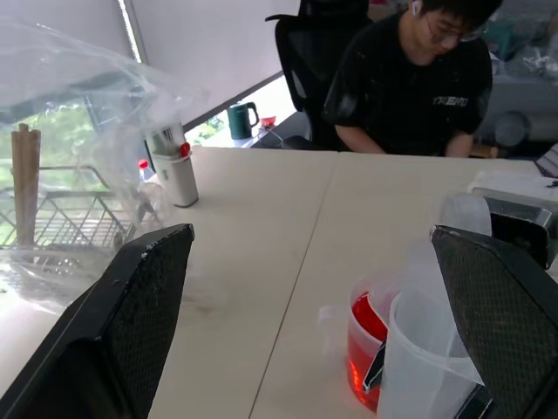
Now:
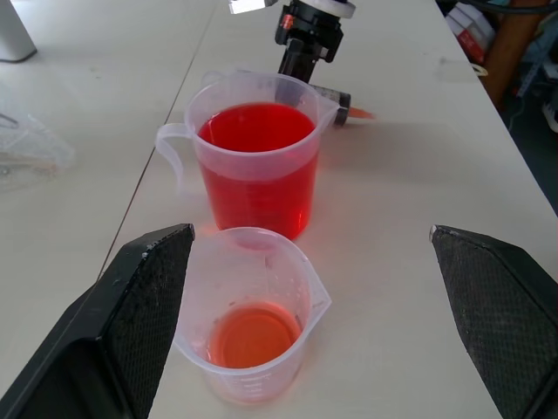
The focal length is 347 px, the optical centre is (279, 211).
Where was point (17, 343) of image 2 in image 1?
out of view
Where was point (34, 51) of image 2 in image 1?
[197, 198]
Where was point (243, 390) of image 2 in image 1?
out of view
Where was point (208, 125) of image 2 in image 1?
[356, 305]
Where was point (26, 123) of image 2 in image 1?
[193, 264]
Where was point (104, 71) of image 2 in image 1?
[247, 219]
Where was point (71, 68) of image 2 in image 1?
[223, 215]
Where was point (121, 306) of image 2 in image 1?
on the gripper
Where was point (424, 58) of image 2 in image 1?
hidden
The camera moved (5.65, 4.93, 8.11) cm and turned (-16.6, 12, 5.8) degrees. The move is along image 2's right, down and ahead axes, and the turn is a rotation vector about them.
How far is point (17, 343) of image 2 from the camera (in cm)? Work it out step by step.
Same point in image 1: out of view, so can't triangulate
Estimated depth ≈ 23.4 cm
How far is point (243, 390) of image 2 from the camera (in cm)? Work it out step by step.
Same point in image 1: out of view, so can't triangulate
Estimated depth ≈ 20.6 cm
